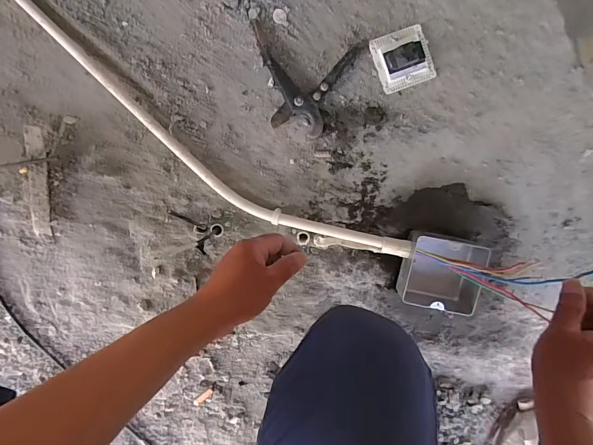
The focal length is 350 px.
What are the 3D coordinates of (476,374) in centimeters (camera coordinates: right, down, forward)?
(28.6, 24.2, 55.1)

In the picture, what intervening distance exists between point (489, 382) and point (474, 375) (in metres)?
0.030

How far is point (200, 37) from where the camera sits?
1.703ft

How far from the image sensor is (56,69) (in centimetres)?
51.6

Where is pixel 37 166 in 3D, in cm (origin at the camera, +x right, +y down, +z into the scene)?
(-36.9, -8.0, 49.5)

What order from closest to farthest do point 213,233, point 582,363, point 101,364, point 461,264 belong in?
point 101,364, point 582,363, point 461,264, point 213,233

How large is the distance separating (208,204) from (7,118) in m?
0.323

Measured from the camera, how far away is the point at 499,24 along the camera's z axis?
20.33 inches

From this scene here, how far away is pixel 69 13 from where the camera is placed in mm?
504

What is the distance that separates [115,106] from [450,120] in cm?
50.2

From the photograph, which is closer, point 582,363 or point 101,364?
point 101,364

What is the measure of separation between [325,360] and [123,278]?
1.246 ft

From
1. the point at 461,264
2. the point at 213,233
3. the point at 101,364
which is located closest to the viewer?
the point at 101,364

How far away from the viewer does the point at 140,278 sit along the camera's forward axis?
53.7cm

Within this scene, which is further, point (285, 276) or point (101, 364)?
point (285, 276)

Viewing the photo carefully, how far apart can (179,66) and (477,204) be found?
50.0cm

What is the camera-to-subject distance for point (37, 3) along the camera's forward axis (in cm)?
50.1

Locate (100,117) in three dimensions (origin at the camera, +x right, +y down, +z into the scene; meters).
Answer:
(-0.294, -0.157, 0.521)

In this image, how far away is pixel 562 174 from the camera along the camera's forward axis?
1.719 feet

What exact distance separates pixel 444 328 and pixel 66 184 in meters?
0.617

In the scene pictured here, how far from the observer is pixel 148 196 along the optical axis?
0.532 m

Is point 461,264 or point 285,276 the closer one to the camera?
point 285,276

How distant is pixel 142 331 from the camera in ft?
0.942
